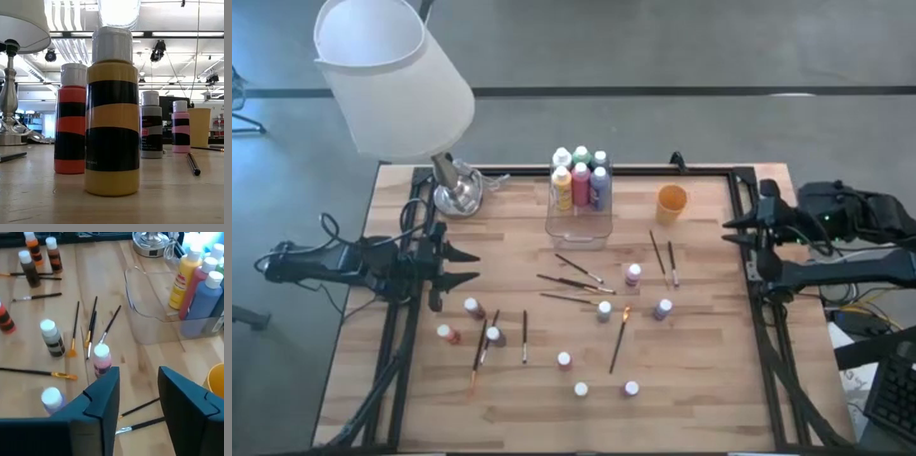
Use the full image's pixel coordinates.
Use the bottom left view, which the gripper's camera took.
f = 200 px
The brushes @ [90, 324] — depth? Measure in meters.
0.507 meters
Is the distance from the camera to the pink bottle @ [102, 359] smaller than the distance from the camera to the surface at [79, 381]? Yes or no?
Yes
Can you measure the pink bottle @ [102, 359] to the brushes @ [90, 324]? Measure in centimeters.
17.8 centimeters
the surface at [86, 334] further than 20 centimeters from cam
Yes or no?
Yes
